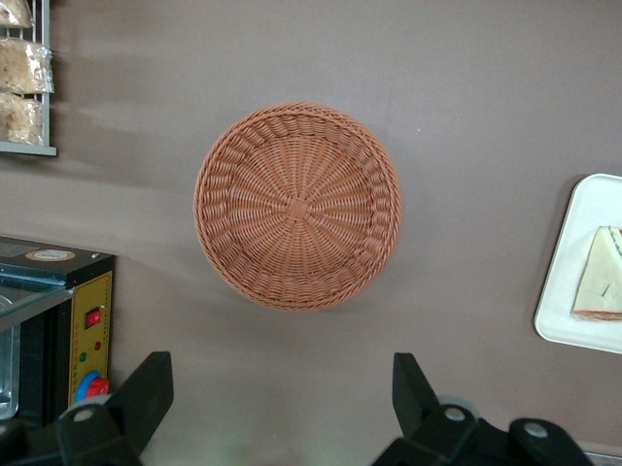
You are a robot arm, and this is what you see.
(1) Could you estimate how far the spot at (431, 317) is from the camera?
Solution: 60.2 centimetres
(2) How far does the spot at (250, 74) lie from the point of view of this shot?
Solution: 55.0 centimetres
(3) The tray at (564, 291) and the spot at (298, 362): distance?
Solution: 43.3 centimetres
